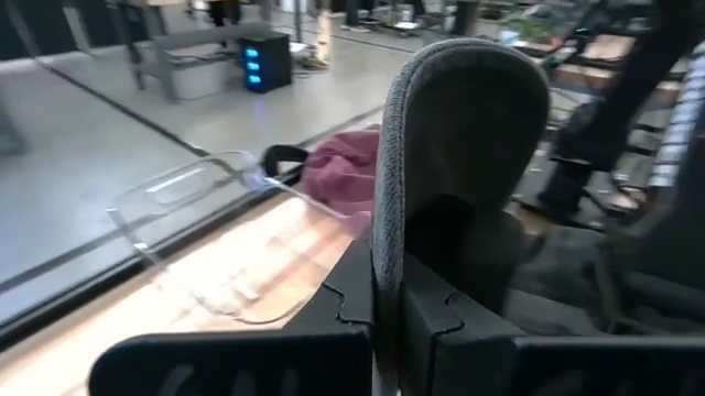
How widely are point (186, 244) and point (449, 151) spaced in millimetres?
418

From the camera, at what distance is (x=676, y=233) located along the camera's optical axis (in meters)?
0.20

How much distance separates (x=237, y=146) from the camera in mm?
2460

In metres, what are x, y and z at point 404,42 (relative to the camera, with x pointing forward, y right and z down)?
(4.775, 0.667, -2.135)

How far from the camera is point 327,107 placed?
314.8cm

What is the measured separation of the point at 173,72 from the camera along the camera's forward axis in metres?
3.03

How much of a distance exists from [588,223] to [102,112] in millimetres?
3373

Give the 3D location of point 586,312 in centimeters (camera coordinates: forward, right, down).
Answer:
(34.8, 22.8, 11.1)

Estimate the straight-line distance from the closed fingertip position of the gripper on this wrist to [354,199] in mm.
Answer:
390

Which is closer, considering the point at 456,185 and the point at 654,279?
the point at 456,185

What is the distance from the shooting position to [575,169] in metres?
0.52

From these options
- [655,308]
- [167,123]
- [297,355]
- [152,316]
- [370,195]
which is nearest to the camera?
[297,355]

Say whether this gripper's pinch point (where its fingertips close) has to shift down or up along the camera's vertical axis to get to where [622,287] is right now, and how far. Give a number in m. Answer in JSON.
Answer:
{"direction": "down", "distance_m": 0.032}

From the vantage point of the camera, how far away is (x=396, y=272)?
8.2 cm

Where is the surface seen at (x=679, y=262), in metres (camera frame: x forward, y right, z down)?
(0.199, 0.183, 0.035)

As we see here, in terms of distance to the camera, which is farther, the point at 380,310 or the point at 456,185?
the point at 456,185

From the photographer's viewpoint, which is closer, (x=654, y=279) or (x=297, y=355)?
(x=297, y=355)

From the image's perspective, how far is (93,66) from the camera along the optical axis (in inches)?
147.12

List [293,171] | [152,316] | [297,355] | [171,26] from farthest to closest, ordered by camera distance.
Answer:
[171,26], [293,171], [152,316], [297,355]

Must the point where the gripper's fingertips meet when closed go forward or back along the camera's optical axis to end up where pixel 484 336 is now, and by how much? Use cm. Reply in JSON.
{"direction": "back", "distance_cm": 5.2}

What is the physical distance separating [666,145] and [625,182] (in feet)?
1.54

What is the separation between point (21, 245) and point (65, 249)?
0.691 feet

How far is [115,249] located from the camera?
62.80 inches

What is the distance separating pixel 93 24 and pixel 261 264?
14.870 feet

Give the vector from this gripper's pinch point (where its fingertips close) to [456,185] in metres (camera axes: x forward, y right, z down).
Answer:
(0.062, 0.039, -0.027)

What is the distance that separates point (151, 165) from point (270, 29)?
1867mm

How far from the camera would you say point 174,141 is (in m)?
2.48
